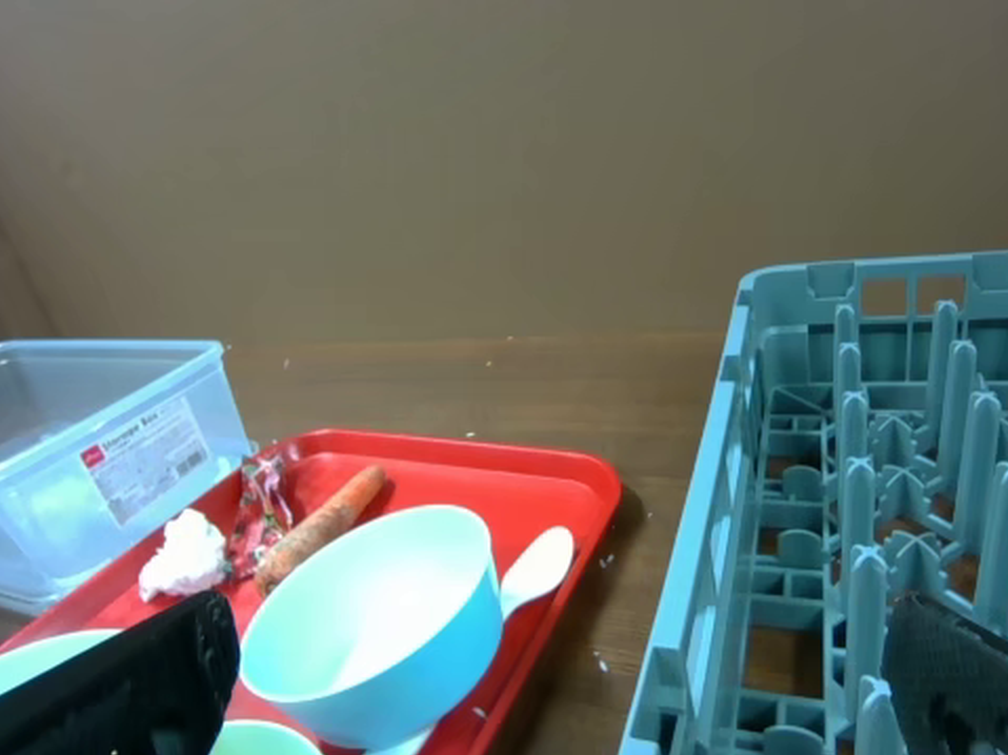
Is the horizontal gap from the orange carrot to the right edge bigger than half the image width? Yes
If one sentence says the orange carrot is not left of centre and another says the orange carrot is not right of centre, which sentence is correct, the second or the first? The second
